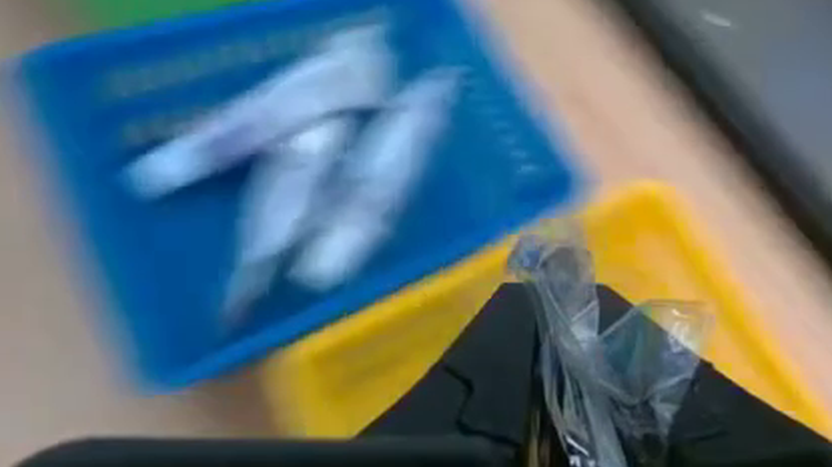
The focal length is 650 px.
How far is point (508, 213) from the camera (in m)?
0.263
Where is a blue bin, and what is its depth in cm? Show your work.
Location: (113, 85)
Edges: (79, 233), (492, 52)
Span in the image = √((492 - 79)² + (233 - 52)²) = 451 px
Real span ≈ 15.0 cm
Depth = focal length · real span / span in the image = 650 · 15.0 / 451 = 21.6 cm
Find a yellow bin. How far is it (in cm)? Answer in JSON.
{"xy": [353, 381], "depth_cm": 21.9}
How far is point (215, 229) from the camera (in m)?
0.238
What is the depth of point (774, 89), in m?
1.401
